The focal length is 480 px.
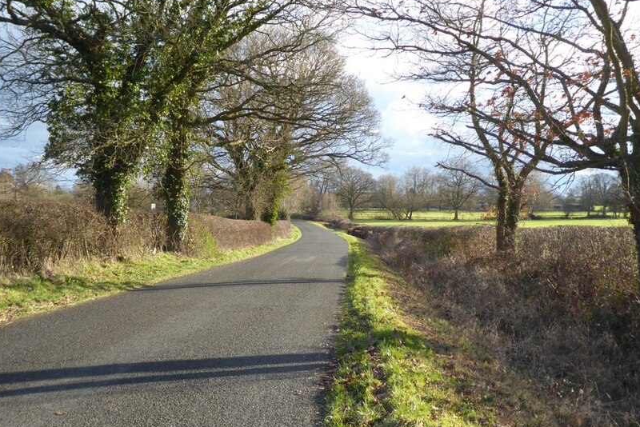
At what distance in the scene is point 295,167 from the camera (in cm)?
3301

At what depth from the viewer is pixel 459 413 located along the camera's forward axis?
15.8 feet

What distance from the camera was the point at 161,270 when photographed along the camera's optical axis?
14.2 meters

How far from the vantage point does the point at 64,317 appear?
7824mm

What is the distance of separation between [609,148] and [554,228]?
194 inches

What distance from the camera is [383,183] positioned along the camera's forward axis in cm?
7203

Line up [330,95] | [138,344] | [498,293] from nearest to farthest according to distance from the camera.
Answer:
[138,344] < [498,293] < [330,95]

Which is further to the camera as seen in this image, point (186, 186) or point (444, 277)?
point (186, 186)

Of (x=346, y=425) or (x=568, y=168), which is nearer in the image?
(x=346, y=425)

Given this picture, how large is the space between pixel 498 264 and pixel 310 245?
1783 centimetres

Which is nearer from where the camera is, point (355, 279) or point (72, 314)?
point (72, 314)

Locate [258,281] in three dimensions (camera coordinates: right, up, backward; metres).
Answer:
(-1.73, -1.92, -13.25)

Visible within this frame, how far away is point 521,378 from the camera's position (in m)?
6.61

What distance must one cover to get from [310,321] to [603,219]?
8.33 metres

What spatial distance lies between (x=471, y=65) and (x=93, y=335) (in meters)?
8.54

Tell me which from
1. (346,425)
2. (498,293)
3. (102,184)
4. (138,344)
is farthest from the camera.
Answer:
(102,184)

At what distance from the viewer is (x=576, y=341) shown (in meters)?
8.23

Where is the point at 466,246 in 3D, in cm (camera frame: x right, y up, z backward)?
(534, -123, -1761)

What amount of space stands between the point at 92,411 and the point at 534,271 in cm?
1073

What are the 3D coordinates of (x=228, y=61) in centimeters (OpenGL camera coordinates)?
(-288, 474, -1521)

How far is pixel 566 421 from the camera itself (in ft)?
17.4

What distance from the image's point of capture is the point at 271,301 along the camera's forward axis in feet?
33.5

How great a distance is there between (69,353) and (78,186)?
10.1 metres
